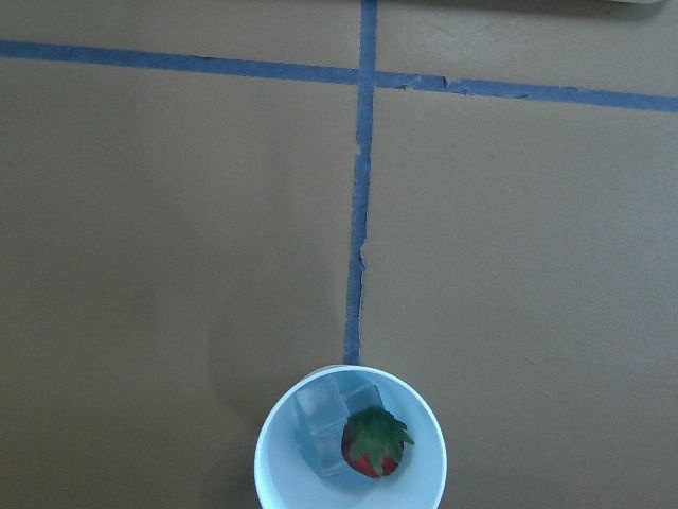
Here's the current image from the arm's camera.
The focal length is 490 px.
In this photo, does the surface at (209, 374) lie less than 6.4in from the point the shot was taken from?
no
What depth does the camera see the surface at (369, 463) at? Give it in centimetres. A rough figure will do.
Estimated at 25cm.
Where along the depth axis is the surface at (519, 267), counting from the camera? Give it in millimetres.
293mm or so.
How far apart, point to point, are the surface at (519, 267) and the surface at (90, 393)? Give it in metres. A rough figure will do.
That's roughly 0.25m.
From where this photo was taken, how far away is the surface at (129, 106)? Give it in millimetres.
Estimated at 282mm.
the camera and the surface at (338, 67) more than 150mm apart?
yes
